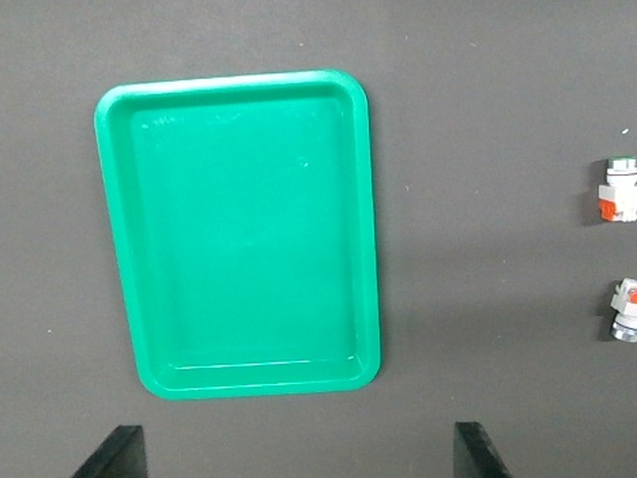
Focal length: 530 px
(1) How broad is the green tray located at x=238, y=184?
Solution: About 10.3 in.
